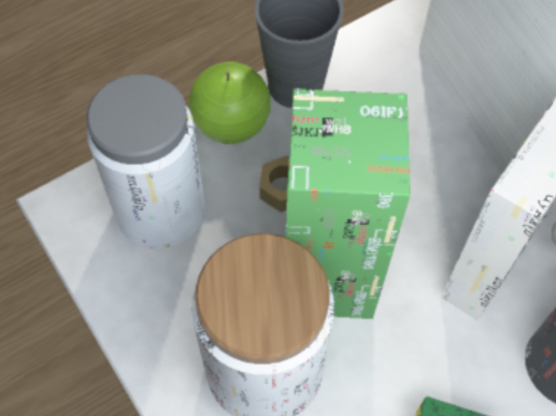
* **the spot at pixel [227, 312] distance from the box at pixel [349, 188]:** 10 centimeters
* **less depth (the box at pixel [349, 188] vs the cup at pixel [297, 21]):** the box
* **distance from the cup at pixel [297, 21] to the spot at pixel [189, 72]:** 99 centimeters
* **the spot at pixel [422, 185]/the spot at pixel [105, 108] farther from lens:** the spot at pixel [422, 185]
